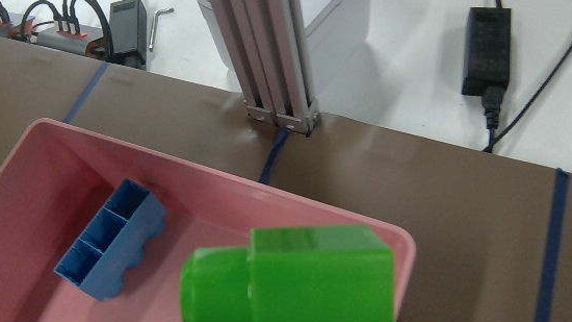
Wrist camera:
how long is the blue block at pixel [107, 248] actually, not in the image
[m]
0.095 m

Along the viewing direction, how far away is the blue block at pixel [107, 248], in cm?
38.6 cm

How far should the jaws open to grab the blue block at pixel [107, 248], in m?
0.056 m

